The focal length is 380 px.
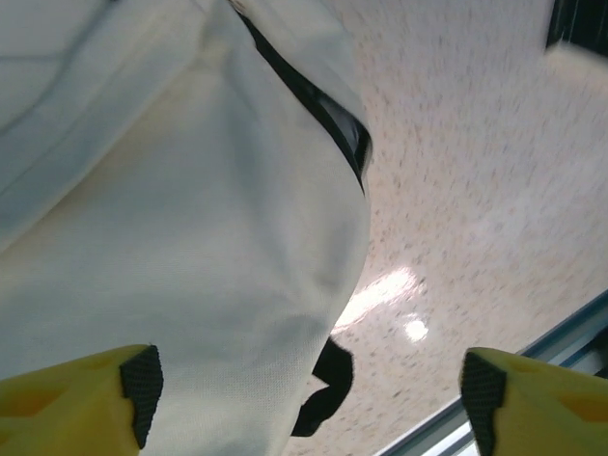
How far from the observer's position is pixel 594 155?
320 mm

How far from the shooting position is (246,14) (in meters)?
0.208

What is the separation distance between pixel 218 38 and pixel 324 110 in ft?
0.229

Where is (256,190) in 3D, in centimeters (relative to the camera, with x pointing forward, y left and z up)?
(19.1, 2.4, 1.9)

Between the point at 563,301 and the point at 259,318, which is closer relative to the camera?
the point at 259,318

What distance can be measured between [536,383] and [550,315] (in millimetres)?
297

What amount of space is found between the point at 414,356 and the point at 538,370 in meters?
0.216

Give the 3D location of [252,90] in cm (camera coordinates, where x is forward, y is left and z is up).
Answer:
(19.6, 2.7, 7.2)

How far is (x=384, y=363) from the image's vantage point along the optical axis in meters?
0.271

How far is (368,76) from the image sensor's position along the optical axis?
0.258 meters

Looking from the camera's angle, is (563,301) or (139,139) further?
(563,301)

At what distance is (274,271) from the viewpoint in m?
0.187

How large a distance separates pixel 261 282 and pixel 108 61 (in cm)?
12.6

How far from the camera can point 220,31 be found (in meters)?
0.193

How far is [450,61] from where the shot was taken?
27.6 centimetres

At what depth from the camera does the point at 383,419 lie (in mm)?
272

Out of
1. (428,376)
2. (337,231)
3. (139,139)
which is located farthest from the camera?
(428,376)

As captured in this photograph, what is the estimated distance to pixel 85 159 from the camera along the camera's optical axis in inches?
6.66

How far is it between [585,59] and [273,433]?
35.7 centimetres

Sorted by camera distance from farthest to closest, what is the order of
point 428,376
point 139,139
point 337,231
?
point 428,376 > point 337,231 > point 139,139

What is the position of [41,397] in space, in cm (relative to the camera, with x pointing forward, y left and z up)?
(7.0, 4.9, -3.2)

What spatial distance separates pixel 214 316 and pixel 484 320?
0.726 ft

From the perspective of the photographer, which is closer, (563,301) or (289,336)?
(289,336)
